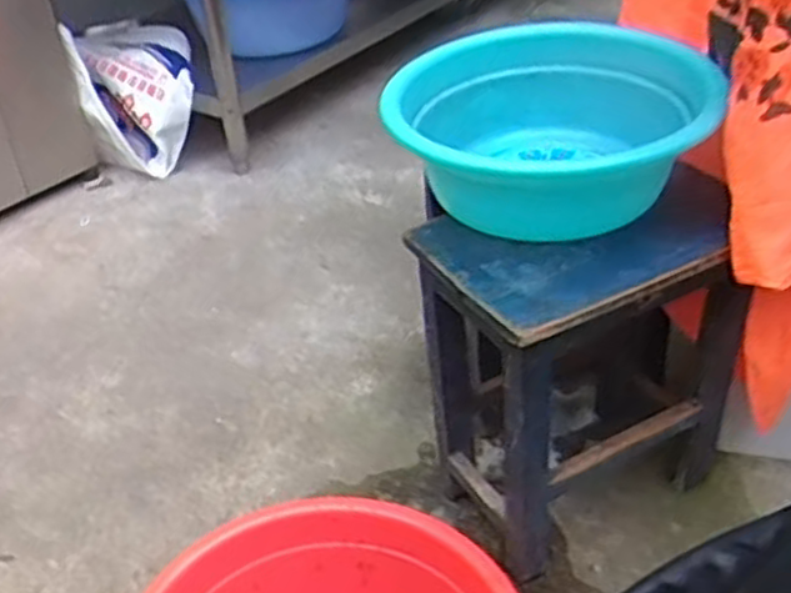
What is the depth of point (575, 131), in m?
0.890
